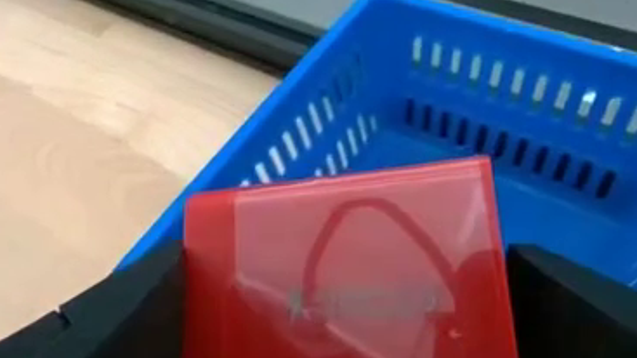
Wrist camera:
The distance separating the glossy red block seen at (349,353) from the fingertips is 26mm.
